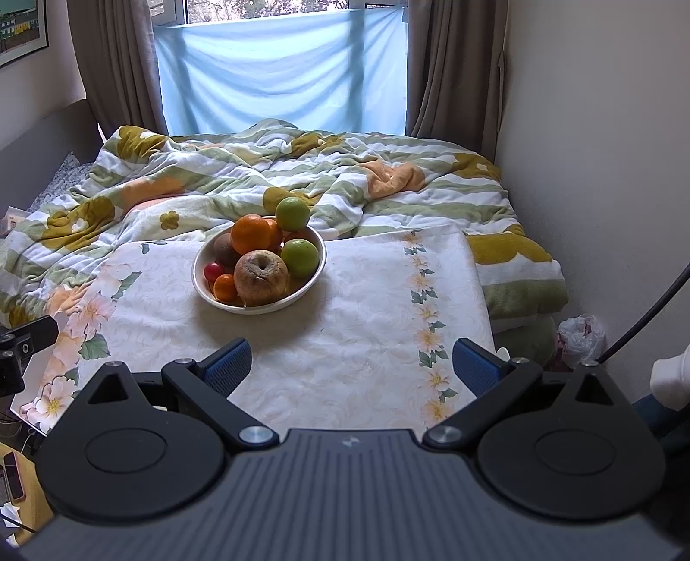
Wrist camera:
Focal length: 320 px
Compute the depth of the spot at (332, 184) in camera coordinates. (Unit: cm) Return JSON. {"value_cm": 99}
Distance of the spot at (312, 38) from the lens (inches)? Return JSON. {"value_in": 49}
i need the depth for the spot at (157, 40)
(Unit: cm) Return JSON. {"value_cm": 113}
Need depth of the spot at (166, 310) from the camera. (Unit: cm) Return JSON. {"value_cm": 41}
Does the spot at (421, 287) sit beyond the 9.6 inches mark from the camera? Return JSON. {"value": true}
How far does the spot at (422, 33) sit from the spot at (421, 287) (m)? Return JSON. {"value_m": 1.21}
